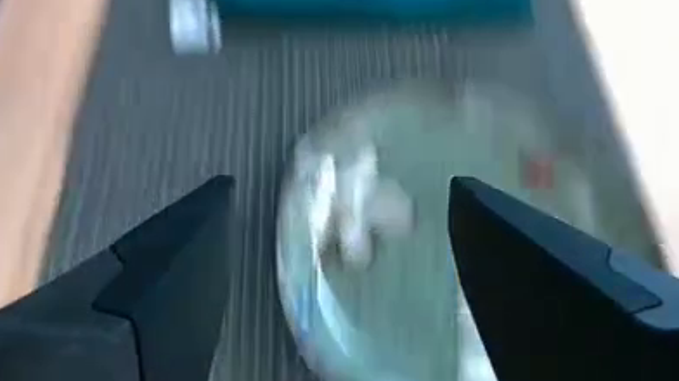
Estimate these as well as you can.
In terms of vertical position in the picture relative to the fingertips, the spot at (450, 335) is further down.
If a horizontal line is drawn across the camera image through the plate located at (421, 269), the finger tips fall above it.
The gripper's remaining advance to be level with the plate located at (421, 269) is 7 inches.
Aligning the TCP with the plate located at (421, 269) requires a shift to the right.
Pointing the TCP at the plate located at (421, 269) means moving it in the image down.
